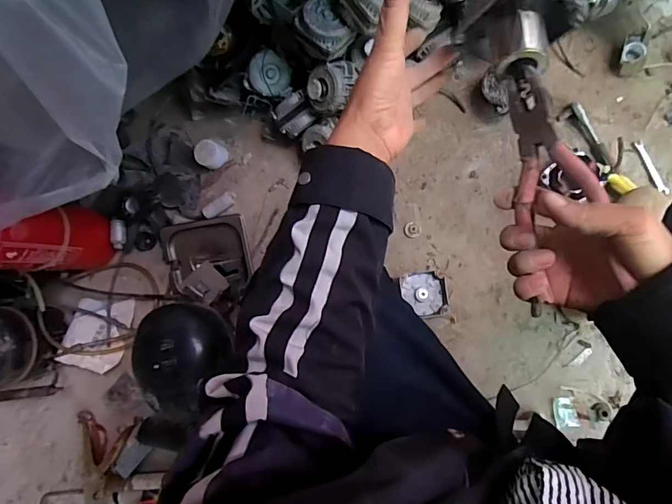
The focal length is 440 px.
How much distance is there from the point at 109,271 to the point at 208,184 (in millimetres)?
275

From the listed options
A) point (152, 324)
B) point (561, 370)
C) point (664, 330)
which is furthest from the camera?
point (561, 370)

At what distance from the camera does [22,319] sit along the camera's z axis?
759mm

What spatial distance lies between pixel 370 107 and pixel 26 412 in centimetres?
94.3

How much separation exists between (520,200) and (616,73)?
60.0 cm

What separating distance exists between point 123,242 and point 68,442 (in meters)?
0.427

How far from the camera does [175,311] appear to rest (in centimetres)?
65.8

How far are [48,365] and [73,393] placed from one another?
4.64 inches

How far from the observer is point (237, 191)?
2.803ft

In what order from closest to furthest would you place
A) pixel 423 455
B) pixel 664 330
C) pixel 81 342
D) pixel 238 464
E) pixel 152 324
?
1. pixel 423 455
2. pixel 238 464
3. pixel 664 330
4. pixel 152 324
5. pixel 81 342

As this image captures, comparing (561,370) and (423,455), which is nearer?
(423,455)

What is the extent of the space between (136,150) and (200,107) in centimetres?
16.7

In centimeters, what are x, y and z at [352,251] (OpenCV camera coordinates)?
(1.2, 0.0, 32.7)

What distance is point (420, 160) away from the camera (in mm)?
825

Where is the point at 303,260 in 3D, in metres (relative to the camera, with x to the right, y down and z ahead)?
(-0.024, 0.006, 0.321)

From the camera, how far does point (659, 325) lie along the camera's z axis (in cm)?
28.4

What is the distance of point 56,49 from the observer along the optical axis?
12.96 inches

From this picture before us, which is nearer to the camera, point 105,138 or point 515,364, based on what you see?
point 105,138

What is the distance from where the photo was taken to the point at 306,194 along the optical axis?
1.094 feet

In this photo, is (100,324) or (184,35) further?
(100,324)

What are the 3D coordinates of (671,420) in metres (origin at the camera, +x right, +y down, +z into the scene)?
(0.176, 0.088, 0.231)

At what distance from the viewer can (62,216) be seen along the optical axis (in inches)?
29.08

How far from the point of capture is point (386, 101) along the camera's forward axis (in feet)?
1.096
